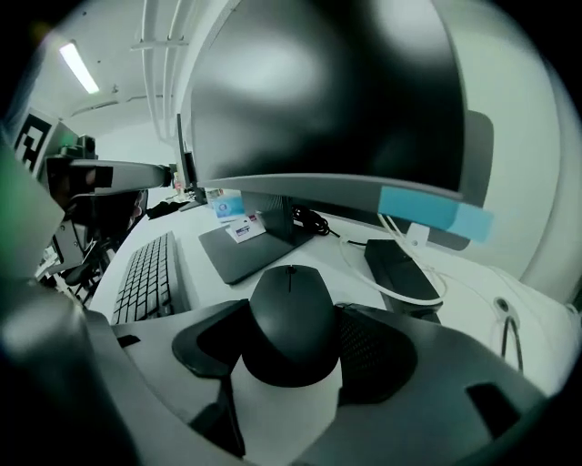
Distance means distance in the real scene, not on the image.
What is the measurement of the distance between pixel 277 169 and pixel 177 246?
0.329 m

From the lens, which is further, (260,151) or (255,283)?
(255,283)

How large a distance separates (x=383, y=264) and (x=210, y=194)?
62.9cm

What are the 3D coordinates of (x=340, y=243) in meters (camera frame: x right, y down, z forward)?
(0.085, 0.017, 0.232)

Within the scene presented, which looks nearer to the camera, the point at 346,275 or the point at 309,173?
the point at 309,173

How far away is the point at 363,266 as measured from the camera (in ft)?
0.609

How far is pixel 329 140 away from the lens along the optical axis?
0.062m

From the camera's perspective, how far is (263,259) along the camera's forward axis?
20.5 cm

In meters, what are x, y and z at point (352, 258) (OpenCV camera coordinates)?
(0.096, 0.038, 0.206)

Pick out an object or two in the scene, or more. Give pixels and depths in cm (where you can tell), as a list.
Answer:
- black box [399, 268]: 13.6 cm
- black mouse [288, 315]: 8.4 cm
- dark keyboard [150, 278]

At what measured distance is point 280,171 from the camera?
0.319ft

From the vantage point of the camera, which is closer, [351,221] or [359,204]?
[359,204]

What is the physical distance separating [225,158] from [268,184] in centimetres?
11.0

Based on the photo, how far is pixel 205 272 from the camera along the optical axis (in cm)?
19.4

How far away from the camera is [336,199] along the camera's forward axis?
69 millimetres

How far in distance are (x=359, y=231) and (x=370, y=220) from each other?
0.119 ft

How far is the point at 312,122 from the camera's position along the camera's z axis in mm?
64

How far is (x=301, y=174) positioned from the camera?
83 millimetres
